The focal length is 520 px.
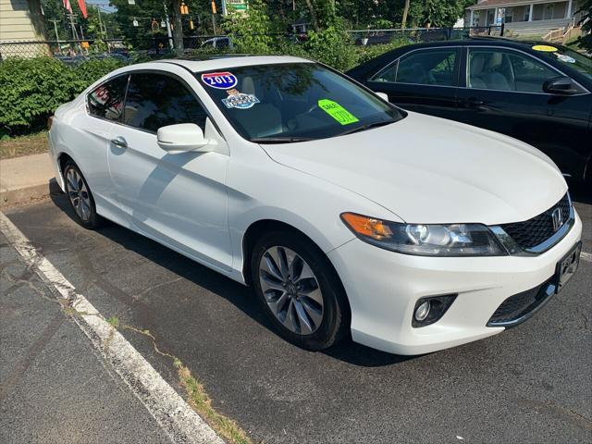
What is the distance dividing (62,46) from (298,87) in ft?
29.9

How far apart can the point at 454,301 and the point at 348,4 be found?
4469 centimetres

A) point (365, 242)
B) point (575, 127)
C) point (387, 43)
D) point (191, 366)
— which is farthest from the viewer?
point (387, 43)

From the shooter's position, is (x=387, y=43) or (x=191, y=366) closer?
(x=191, y=366)

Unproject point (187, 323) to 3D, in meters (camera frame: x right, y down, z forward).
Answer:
(-0.69, 0.65, 3.31)

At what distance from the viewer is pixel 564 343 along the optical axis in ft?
9.60

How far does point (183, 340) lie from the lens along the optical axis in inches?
123

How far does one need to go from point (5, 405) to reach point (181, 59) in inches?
102

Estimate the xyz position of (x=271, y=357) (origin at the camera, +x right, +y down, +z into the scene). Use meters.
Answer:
(-0.14, 0.76, 2.91)

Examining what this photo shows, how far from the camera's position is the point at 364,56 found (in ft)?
43.4

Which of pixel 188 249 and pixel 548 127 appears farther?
pixel 548 127

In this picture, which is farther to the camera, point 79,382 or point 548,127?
point 548,127

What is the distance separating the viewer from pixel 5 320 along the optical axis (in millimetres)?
3432

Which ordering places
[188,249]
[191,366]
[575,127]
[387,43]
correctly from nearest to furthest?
[191,366], [188,249], [575,127], [387,43]

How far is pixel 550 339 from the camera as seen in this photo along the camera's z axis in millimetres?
2969

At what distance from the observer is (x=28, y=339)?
10.5 ft

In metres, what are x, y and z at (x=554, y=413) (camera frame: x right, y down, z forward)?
(1.20, 0.89, 2.40)

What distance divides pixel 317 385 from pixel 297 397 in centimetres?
14

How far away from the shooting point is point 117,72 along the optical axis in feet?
14.1

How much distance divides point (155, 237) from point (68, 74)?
620cm

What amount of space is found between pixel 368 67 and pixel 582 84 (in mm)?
2388

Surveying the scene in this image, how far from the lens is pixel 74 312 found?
350 centimetres

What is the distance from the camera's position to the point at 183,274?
13.1 feet
